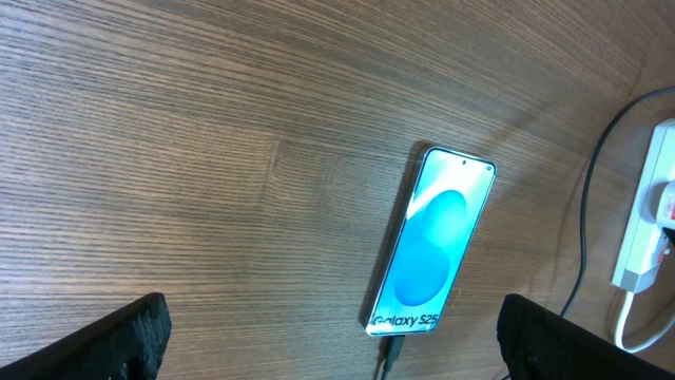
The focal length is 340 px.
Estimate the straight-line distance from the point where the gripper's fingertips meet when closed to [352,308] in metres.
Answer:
0.159

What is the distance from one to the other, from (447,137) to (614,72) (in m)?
0.183

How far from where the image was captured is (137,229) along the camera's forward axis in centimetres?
16.7

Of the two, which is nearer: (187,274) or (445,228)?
(187,274)

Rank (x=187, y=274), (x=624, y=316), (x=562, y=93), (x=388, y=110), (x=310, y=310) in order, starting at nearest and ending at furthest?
(x=187, y=274)
(x=388, y=110)
(x=310, y=310)
(x=562, y=93)
(x=624, y=316)

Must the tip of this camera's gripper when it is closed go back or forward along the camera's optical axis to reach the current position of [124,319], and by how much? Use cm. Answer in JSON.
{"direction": "back", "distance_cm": 1.9}

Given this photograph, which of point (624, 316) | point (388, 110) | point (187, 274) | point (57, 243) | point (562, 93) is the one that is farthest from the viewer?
point (624, 316)

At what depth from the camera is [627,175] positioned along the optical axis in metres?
0.354

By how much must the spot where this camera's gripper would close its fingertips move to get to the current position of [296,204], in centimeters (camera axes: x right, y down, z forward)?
(-2.3, -2.6, 10.5)

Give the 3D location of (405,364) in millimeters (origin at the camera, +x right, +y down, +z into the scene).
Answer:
(58, 149, 292)

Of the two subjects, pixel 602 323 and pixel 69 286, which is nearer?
pixel 69 286

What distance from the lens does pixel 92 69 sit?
14.1cm

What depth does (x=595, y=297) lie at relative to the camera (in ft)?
1.353

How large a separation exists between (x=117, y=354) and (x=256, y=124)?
0.409 ft

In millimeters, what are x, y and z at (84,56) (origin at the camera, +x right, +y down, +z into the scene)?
(-103, -55, 138)

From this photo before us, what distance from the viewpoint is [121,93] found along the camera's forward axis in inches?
5.81

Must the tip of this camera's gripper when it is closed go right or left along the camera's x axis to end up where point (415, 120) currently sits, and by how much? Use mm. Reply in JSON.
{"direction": "right", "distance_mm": 50}

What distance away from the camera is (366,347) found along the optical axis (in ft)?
0.867

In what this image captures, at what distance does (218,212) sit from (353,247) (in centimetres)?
9.1

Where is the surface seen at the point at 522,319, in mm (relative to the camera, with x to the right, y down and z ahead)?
(46, 32, 84)

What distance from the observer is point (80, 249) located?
15.9 centimetres

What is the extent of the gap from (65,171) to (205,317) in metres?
0.104

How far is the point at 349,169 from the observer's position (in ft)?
0.683

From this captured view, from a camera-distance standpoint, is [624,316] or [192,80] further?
[624,316]

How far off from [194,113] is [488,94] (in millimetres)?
191

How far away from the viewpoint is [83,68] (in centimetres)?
13.9

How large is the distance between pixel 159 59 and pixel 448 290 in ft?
0.809
